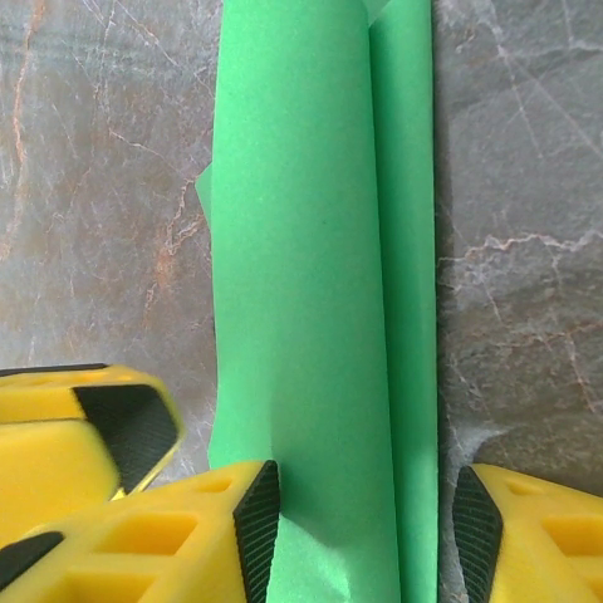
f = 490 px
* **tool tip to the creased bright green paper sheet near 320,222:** 5 cm
